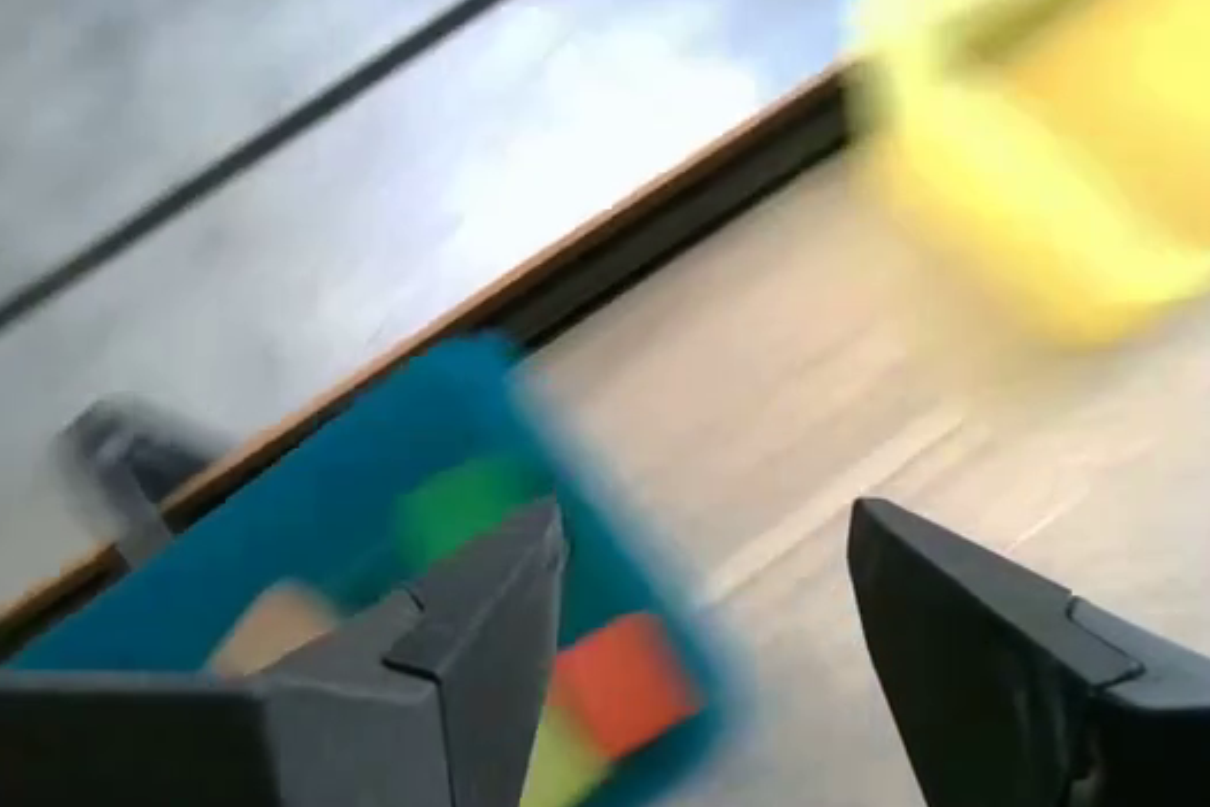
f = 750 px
Q: Which side of the photo is the blue bin at (302, 527) on, left or right?
A: left
Q: Starting from the centre of the picture, which direction leads toward the blue bin at (302, 527), left or right?
A: left
Q: If the yellow bin at (1109, 157) were pushed to the right in the image, would it end up nearer the photo's centre?
A: no
